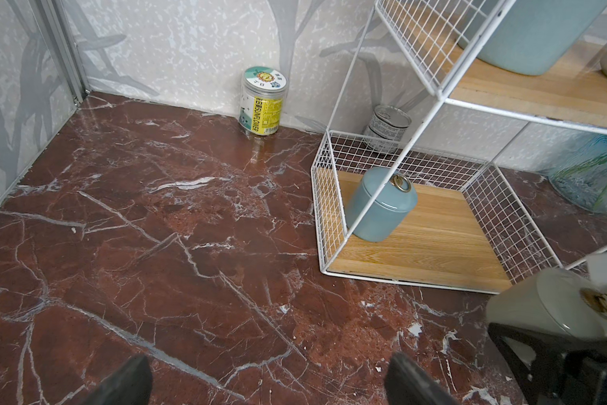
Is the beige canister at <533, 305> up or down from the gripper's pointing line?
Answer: down
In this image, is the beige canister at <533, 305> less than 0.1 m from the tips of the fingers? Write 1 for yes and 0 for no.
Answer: 0
